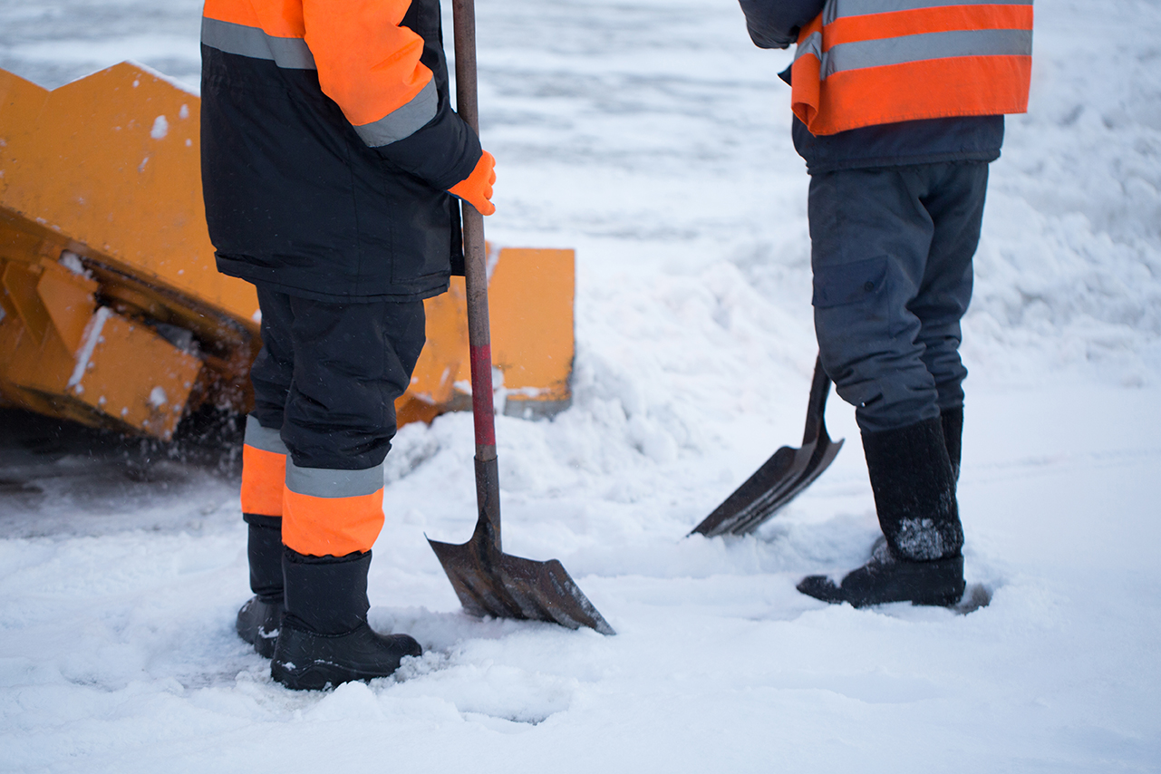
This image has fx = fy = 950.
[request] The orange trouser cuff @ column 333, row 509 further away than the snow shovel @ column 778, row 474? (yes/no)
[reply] no
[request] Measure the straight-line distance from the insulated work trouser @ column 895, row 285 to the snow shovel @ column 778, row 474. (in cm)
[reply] 51.3 centimeters
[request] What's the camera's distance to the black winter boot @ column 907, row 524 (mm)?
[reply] 1704 millimeters
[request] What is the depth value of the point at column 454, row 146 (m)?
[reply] 1.437 meters
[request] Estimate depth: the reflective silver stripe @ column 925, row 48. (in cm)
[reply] 159.0 centimeters
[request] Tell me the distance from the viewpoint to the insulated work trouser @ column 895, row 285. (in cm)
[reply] 166.1 centimeters
